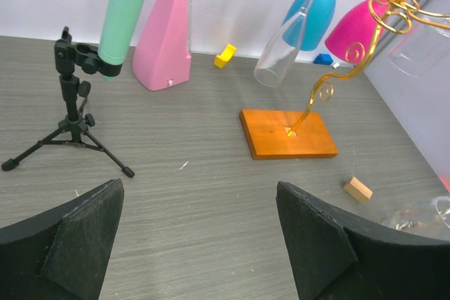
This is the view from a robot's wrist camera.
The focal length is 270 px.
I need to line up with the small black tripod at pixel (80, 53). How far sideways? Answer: Roughly 13.6cm left for the small black tripod at pixel (80, 53).
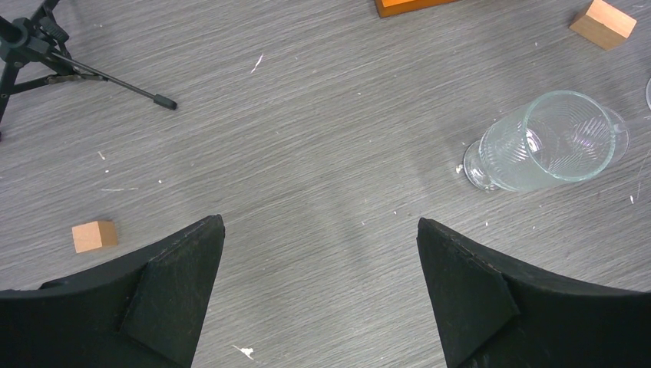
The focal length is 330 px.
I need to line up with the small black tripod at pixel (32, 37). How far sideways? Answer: Roughly 24.5cm left for the small black tripod at pixel (32, 37).
